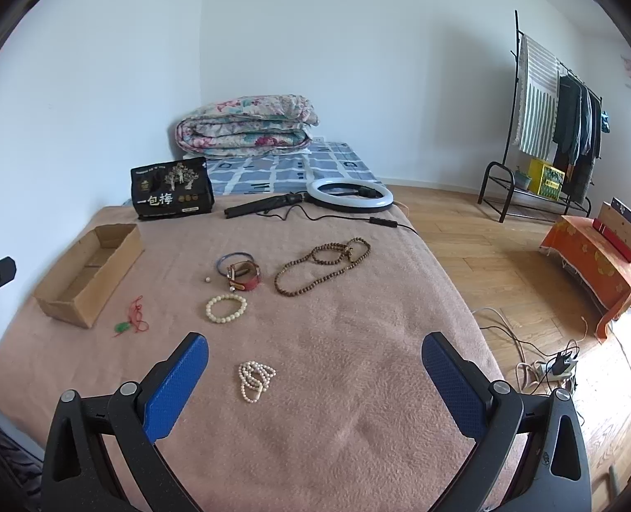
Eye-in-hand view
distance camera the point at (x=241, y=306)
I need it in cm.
36.3 cm
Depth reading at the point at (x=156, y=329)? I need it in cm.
31.6 cm
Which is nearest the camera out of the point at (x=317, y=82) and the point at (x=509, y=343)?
the point at (x=509, y=343)
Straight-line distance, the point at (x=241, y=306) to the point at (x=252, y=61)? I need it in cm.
167.5 cm
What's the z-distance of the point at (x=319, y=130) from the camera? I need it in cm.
160.0 cm
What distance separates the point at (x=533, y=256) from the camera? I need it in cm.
111.4 cm
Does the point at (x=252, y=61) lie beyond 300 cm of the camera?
no
